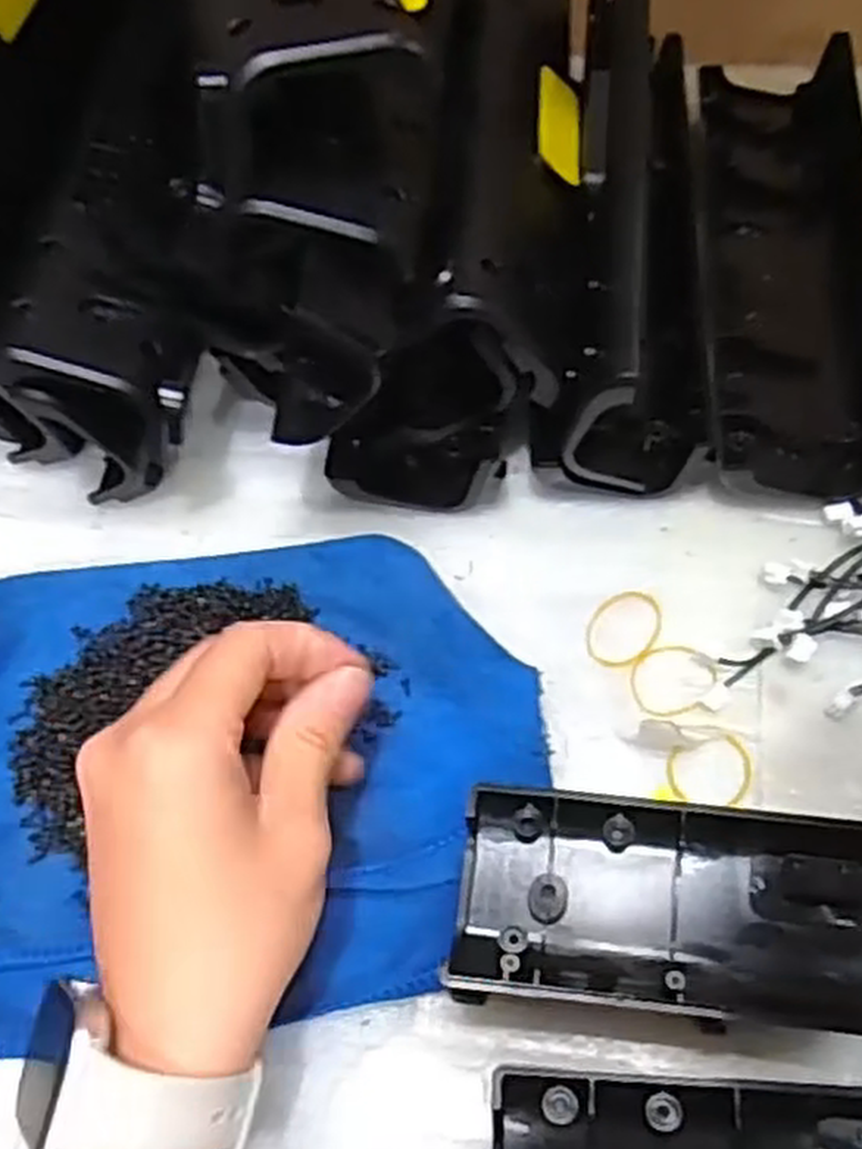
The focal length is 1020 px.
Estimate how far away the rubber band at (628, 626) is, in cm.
38.0
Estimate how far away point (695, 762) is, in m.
0.356
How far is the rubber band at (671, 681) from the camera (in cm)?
37.1
